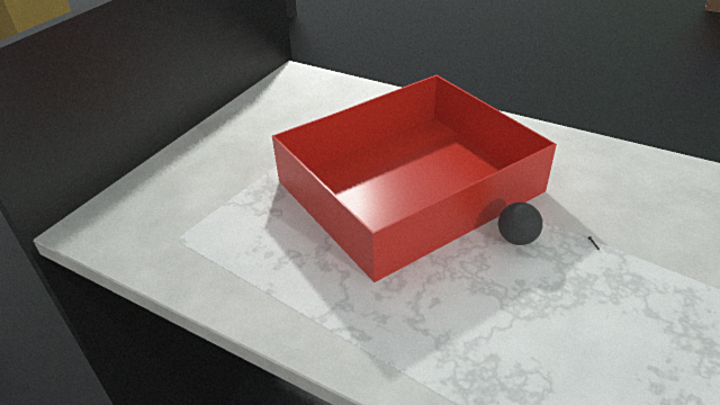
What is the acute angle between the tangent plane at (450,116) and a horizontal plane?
90°
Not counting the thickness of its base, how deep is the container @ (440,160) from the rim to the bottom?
82 mm
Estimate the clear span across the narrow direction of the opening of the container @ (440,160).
252 mm
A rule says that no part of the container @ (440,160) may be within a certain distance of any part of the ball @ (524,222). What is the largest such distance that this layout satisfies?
19 mm
